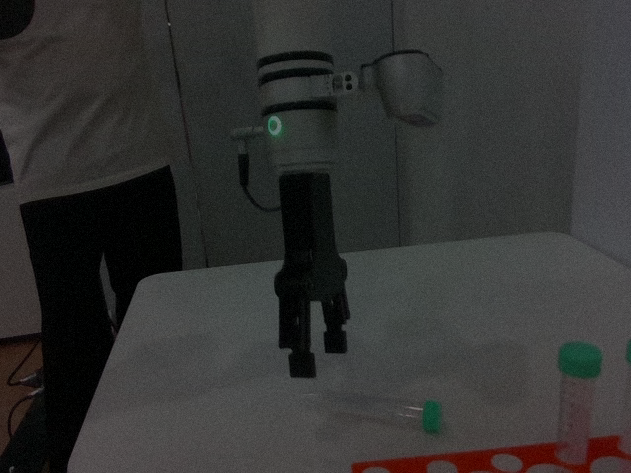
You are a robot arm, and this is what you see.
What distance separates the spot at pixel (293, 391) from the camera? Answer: 0.52 metres
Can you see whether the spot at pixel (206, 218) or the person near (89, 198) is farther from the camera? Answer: The spot at pixel (206, 218)
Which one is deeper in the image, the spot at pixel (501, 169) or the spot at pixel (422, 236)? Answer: The spot at pixel (422, 236)
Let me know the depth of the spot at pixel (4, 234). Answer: 2.17 metres
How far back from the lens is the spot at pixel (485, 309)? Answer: 0.65 metres
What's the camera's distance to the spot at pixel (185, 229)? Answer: 2.10 metres
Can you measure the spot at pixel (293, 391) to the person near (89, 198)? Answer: 0.68 metres
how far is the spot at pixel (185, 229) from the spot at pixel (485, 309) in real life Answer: 1.60 metres
